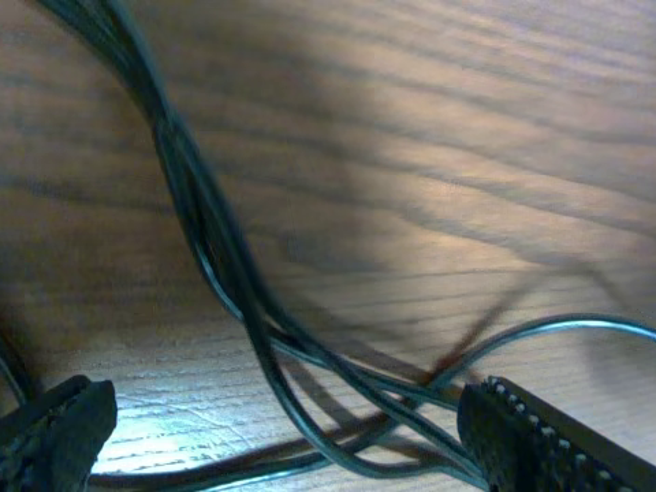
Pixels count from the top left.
- Which one's further back, the point at (418, 129) or the point at (558, 213)?
- Looking at the point at (418, 129) and the point at (558, 213), the one further back is the point at (558, 213).
- How far does the point at (491, 149) lie from the point of view of this shot? Roughly is fine.
- The image puts the point at (491, 149) at a depth of 167 mm.
- Camera-to-point at (160, 241) range? Roughly is fine.
- The camera sees the point at (160, 241) at a depth of 115 mm.
- Is it the point at (386, 51) or the point at (49, 237) that's closer to the camera?
- Of the point at (386, 51) and the point at (49, 237), nearest the camera position is the point at (49, 237).
- Is the point at (43, 438) at less than 150 mm from the camera?
- yes
- need distance the point at (386, 51) to the point at (418, 129)
Roughly is fine.
- Between the point at (386, 51) and the point at (418, 129), the distance is 28 mm.
- What's the as-the-crow-flies distance from the point at (558, 213) to the point at (43, 438)? Roughly is fine.
- The distance of the point at (558, 213) from the point at (43, 438) is about 185 mm.
